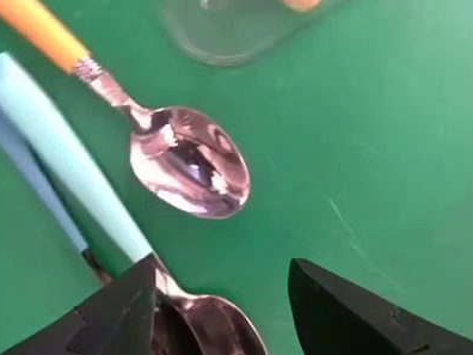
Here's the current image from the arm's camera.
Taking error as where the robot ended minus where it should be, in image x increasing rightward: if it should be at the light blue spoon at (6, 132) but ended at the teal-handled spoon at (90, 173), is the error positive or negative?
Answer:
positive
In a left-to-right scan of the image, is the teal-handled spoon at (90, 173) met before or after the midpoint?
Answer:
before
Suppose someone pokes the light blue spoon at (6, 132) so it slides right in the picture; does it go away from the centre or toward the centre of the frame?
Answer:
toward the centre
